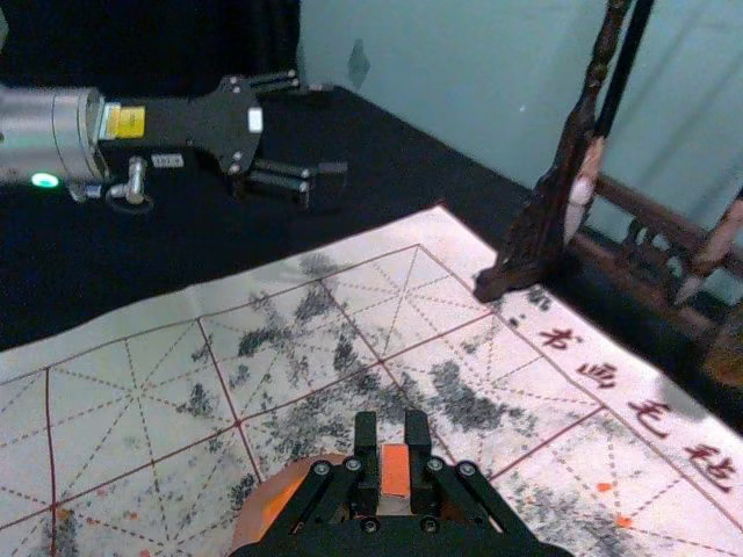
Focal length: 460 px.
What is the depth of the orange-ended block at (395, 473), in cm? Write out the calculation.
True size ≈ 1.5 cm
Edge pixels: (395, 445), (395, 494)
Apparent size = 494 - 445 = 49 px
Depth = focal length × true size / apparent size = 460 × 1.5 / 49 = 14.1 cm
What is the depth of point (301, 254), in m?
0.40
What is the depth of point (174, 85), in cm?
82.1
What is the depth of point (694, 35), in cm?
31.4
